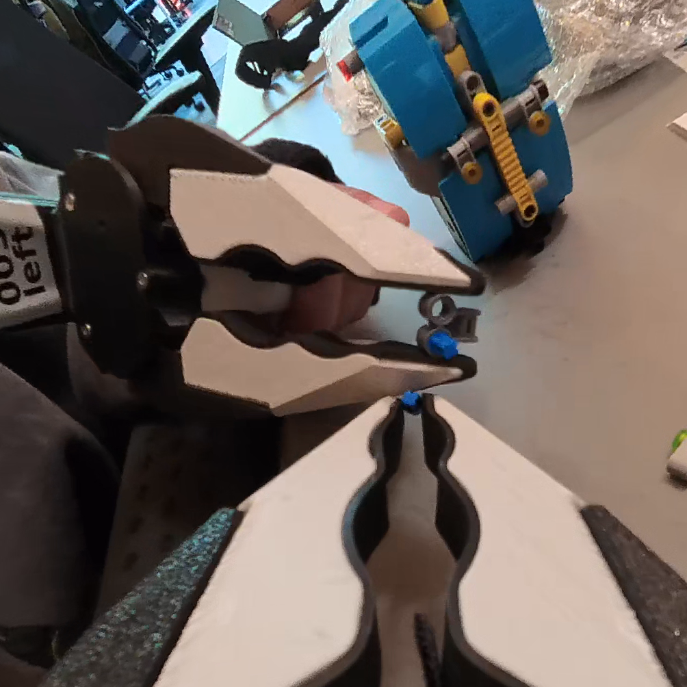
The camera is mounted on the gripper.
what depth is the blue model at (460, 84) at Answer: roughly 0.237 metres
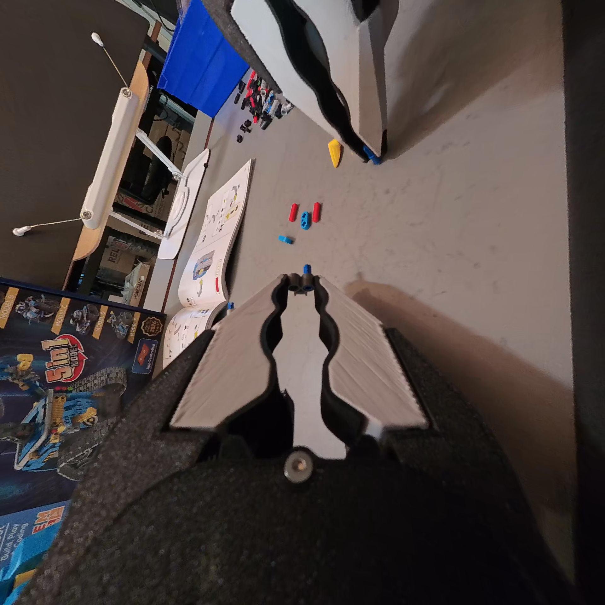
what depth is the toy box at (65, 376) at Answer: roughly 0.331 metres
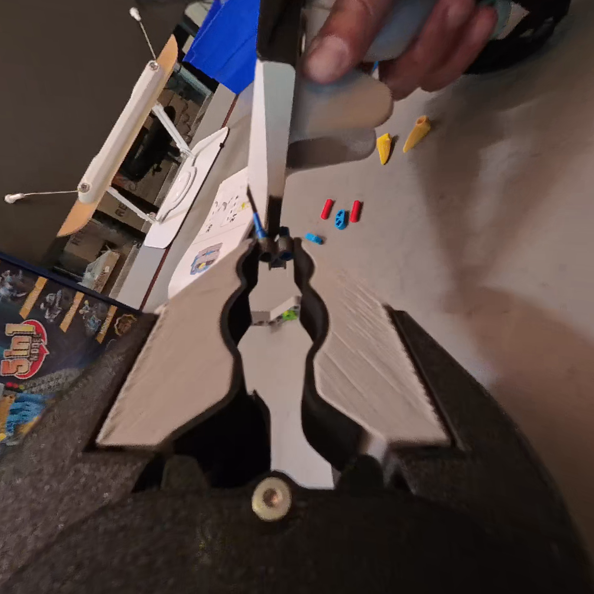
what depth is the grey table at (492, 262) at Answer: roughly 0.159 metres
